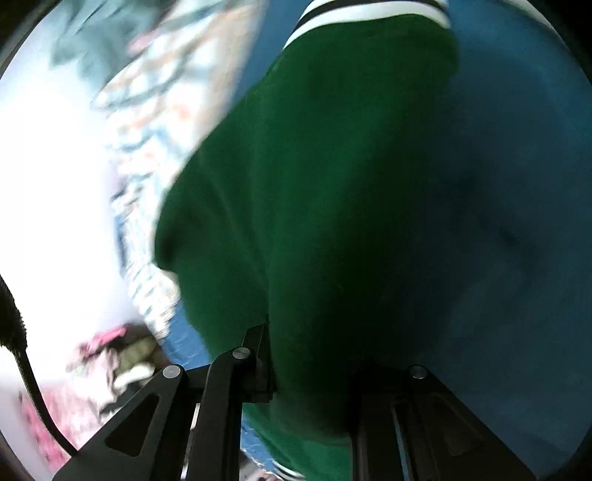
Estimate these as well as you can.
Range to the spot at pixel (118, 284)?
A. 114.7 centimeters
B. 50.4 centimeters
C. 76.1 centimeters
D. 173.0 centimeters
A.
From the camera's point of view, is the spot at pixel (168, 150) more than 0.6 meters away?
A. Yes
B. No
B.
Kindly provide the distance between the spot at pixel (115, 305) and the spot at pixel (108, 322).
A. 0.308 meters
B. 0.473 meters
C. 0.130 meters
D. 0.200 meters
D.
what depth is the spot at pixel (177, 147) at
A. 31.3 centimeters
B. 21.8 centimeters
A.
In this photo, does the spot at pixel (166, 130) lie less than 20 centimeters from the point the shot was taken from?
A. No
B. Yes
A.
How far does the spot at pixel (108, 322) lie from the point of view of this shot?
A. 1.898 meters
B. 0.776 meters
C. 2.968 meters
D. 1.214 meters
D.
